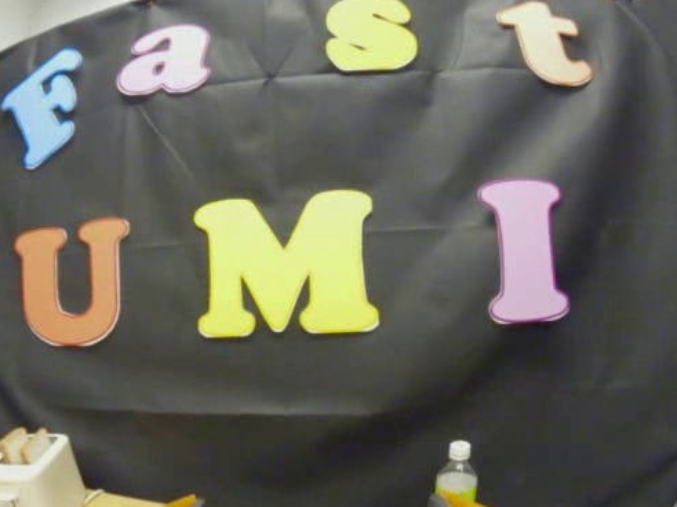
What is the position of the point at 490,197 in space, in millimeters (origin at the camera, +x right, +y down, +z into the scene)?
(294, -132, 826)

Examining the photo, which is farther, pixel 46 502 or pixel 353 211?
pixel 353 211

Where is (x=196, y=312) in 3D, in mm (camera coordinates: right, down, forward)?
(-283, 127, 843)

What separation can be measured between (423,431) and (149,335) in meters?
0.596

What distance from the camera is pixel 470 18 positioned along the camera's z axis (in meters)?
0.894

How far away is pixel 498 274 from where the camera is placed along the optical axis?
799mm

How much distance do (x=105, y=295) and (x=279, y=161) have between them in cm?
48.0

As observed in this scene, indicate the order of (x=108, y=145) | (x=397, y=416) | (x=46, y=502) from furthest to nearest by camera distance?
(x=108, y=145) → (x=397, y=416) → (x=46, y=502)

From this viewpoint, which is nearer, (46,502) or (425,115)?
(46,502)

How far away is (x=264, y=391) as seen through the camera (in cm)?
80.5

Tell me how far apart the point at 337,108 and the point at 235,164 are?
0.814 ft

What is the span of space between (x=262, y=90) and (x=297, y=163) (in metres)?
0.211

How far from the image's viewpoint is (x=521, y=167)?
83.1 centimetres

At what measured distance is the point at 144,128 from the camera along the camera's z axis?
2.887ft

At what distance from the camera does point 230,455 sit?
30.83 inches

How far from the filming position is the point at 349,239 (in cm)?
85.3

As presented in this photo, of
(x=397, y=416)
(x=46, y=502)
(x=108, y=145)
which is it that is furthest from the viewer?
(x=108, y=145)

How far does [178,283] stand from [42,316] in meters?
0.339

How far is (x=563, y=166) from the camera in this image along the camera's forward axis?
31.96 inches

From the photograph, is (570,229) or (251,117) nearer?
(570,229)

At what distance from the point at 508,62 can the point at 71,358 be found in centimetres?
122.3

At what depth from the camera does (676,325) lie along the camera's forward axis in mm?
727

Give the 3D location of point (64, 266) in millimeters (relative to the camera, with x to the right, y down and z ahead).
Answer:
(-593, 8, 833)
